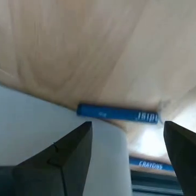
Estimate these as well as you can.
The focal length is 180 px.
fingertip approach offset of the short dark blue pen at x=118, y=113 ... 0.007m
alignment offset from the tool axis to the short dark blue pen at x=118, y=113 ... 0.007m to the left and 0.008m up
